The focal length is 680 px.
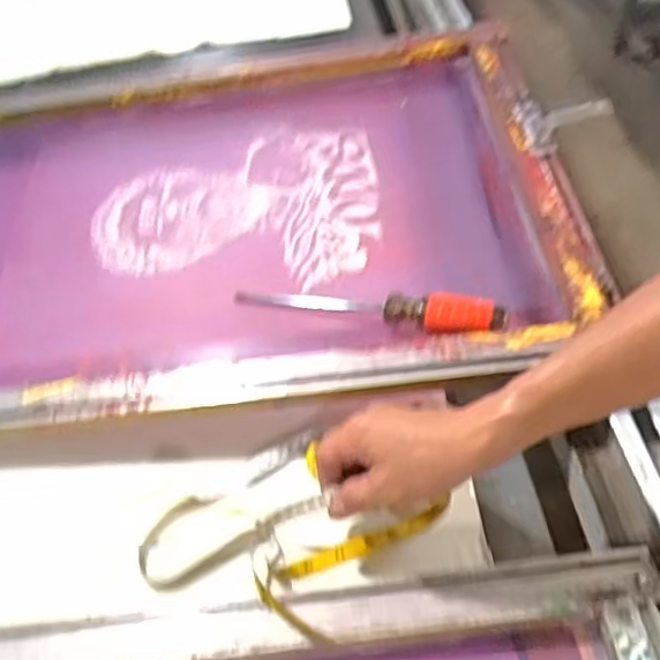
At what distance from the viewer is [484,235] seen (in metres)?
0.67

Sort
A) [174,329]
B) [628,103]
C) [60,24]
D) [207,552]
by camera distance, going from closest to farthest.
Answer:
[207,552] < [174,329] < [60,24] < [628,103]

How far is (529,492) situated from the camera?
54.2 centimetres

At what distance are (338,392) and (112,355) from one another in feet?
0.74

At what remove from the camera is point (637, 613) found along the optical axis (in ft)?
1.55

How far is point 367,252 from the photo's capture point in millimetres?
672

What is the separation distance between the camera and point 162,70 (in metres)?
0.87

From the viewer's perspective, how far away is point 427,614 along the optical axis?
47.6 cm

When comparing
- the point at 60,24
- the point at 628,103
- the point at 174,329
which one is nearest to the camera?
the point at 174,329

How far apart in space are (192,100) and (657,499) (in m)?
0.67

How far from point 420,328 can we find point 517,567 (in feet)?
0.68

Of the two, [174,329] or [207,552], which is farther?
[174,329]

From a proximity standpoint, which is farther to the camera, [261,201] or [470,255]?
[261,201]

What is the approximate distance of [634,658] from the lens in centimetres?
45.3

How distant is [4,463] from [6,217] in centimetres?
31.3

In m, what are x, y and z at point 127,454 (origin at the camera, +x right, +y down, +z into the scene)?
(-0.174, 0.106, 0.576)

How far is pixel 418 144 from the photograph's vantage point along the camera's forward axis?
761 mm

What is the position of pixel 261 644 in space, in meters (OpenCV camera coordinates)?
(-0.048, 0.219, 0.471)

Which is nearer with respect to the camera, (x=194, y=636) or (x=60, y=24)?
(x=194, y=636)

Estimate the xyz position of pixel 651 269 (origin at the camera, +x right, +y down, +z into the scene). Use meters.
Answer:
(0.833, -0.157, 1.772)

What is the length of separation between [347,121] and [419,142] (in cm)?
9.0

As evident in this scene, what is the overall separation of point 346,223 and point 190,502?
0.32 m

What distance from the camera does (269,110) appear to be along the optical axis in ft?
2.65
